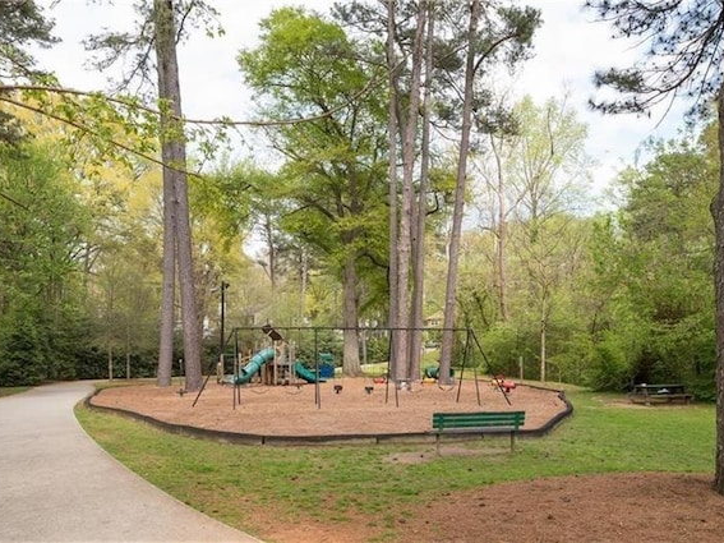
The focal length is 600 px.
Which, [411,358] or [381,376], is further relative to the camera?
[381,376]

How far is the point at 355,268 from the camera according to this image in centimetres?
2773

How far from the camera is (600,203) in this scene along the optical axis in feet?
104

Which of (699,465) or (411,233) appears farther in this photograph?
(411,233)

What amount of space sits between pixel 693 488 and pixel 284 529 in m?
3.87

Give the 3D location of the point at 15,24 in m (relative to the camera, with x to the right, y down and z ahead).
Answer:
(-9.63, -6.86, 16.69)

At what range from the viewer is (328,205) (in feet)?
89.6

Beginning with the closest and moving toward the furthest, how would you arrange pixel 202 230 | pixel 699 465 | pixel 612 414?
pixel 699 465, pixel 612 414, pixel 202 230

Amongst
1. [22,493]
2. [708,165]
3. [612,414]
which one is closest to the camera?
[22,493]

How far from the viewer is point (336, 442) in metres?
9.29

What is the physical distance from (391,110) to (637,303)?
10.4 m

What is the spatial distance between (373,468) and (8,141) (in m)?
14.1

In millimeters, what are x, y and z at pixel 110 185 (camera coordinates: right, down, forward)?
(-13173, -4481, 31408)

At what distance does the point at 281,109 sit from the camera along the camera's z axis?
26.5 m

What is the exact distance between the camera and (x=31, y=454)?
824cm

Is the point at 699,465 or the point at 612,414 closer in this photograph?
the point at 699,465

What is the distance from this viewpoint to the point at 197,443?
928 cm

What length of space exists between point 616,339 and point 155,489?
52.3 ft

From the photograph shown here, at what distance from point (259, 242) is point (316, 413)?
30.2m

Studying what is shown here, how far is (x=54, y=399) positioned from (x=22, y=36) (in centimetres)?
1035

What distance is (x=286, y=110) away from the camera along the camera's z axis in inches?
1044

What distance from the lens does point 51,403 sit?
15.6 metres

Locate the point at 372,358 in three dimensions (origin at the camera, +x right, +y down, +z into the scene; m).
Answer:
(0.78, 6.66, 46.06)
